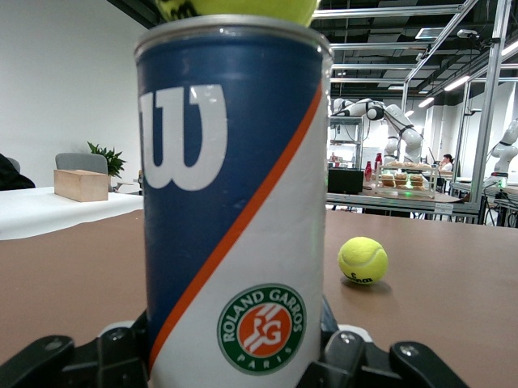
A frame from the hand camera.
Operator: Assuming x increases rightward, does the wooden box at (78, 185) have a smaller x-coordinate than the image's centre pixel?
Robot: yes
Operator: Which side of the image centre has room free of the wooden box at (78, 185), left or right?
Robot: right
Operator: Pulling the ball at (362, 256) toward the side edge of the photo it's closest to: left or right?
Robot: right
